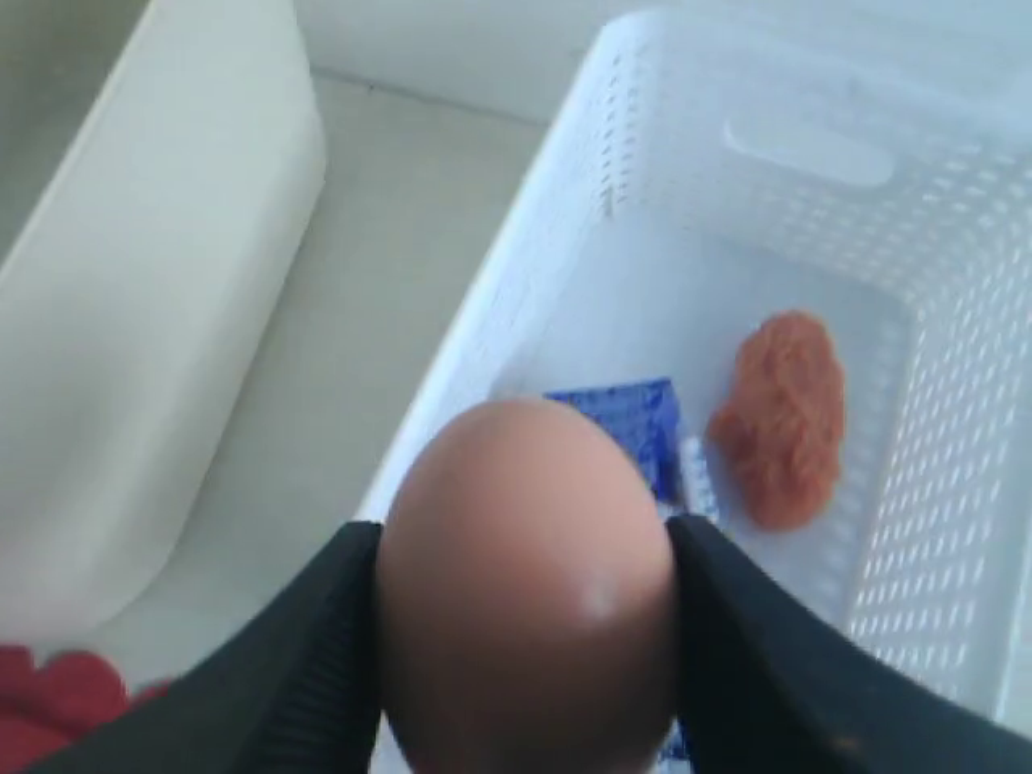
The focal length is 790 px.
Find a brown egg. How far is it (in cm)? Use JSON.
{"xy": [528, 592], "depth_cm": 8.9}
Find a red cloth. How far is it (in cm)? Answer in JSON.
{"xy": [52, 705], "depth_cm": 25.3}
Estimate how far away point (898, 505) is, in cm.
25.2
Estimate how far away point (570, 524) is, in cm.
9.4
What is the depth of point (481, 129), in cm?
33.7
